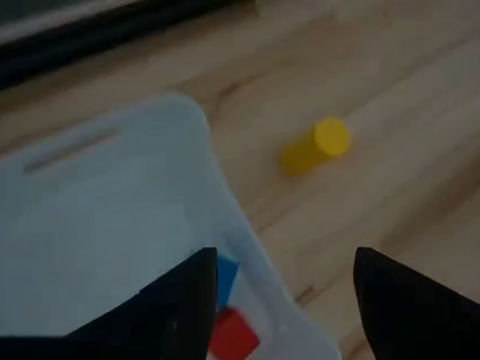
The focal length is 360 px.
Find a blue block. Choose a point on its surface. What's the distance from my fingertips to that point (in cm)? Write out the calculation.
Where the fingertips would meet: at (290, 267), depth ≈ 11.0 cm
Blue block: at (226, 265), depth ≈ 24.0 cm
Ahead = object depth − fingertip depth = 24.0 − 11.0 = 13.0 cm
Right of the fingertips ≈ -3.0 cm
Down from the fingertips ≈ 2.2 cm
Distance = √(ahead² + right² + down²) = √(13.0² + (-3.0)² + 2.2²) = 13.5 cm
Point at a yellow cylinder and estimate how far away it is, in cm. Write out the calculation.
Position in the image: (323, 145)
Edges: (307, 133), (322, 162)
Span in pixels = √((322 − 307)² + (162 − 133)²) = 33 px
Real span ≈ 2.4 cm
Depth = focal length × real span ÷ span in pixels = 360 × 2.4 ÷ 33 = 26.2 cm
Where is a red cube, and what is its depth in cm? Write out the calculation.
Position in the image: (234, 338)
Edges: (213, 355), (246, 322)
Span in pixels = √((246 − 213)² + (355 − 322)²) = 47 px
Real span ≈ 2.9 cm
Depth = focal length × real span ÷ span in pixels = 360 × 2.9 ÷ 47 = 22.2 cm
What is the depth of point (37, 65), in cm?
24.7
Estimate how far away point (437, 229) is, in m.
0.36
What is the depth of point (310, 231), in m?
0.31
